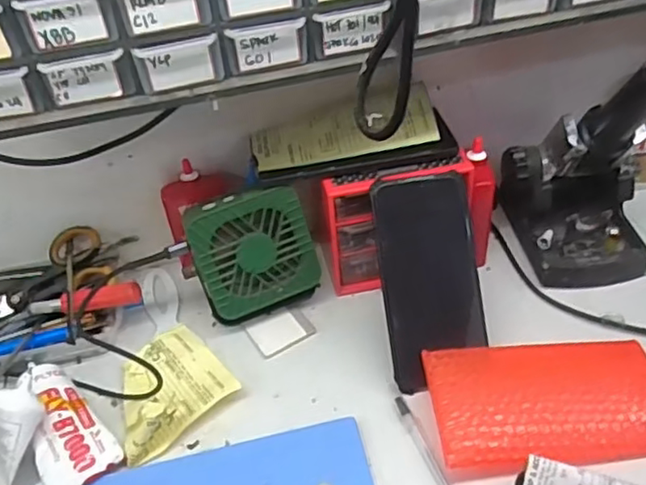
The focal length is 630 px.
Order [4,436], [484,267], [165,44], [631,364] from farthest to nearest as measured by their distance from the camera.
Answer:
1. [484,267]
2. [631,364]
3. [4,436]
4. [165,44]

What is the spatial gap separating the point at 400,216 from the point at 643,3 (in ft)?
0.748

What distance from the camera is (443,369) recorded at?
48.1 cm

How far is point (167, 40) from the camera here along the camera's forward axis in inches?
15.01

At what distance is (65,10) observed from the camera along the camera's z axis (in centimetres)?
35.9

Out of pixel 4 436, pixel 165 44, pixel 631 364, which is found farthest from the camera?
pixel 631 364

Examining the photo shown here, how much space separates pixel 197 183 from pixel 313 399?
0.213m

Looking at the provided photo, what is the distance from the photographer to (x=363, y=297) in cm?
58.0

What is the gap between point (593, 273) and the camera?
22.06 inches

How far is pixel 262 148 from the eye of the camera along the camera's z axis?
54.2 cm

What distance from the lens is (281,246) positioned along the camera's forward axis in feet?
1.759

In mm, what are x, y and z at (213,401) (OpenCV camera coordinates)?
(-85, 123, 490)

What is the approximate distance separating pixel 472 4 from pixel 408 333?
0.245 meters

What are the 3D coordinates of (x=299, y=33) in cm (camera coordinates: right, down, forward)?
(-1.5, -13.2, 40.0)

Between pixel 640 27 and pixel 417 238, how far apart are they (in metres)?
0.276

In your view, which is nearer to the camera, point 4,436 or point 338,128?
point 4,436

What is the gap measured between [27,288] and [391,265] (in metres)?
0.327

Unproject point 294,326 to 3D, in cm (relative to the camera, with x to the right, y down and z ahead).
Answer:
(-2.5, 7.4, 55.8)

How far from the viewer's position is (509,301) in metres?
0.549

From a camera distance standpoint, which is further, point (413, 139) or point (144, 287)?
point (144, 287)

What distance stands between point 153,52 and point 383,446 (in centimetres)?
31.4

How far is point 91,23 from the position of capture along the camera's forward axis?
36.7cm

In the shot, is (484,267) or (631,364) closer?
(631,364)
